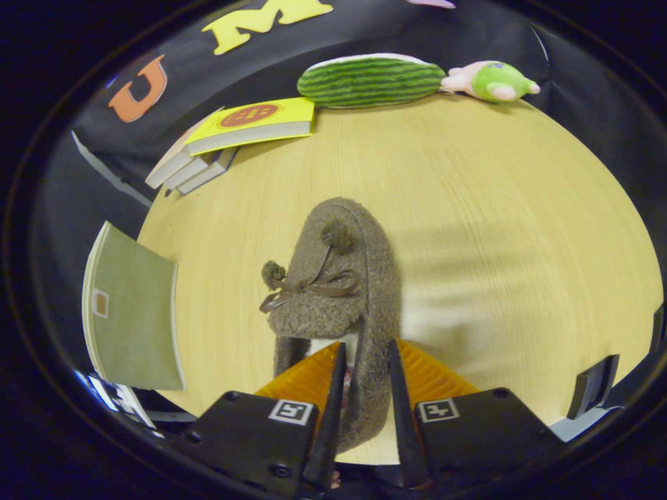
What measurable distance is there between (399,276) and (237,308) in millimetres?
199

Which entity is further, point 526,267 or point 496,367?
point 526,267

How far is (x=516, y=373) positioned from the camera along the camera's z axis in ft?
0.377

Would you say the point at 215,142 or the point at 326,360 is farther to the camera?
the point at 215,142

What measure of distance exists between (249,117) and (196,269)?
1.205ft

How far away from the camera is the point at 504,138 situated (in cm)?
23.6

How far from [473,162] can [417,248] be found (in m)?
0.165

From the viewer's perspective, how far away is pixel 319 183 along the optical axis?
306 millimetres

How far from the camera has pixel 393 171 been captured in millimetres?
269

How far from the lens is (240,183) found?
398mm

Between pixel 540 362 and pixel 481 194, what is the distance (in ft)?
0.697

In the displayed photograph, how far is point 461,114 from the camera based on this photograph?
292mm

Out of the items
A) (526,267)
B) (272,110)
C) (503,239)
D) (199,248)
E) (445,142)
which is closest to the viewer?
(526,267)

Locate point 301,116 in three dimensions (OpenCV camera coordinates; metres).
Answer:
(-0.075, -0.302, 0.374)

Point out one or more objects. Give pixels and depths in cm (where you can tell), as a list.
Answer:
- brown fuzzy slipper-style shoe (338,278): 16.8 cm
- green book (129,312)
- green striped plush (369,80)
- pale wooden table (504,208): 19.0 cm
- small pink-green toy (494,80)

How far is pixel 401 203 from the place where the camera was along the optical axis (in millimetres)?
240

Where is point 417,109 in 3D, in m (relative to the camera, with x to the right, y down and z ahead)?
(0.148, -0.315, 0.336)

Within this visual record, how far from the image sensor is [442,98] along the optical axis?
33.9cm
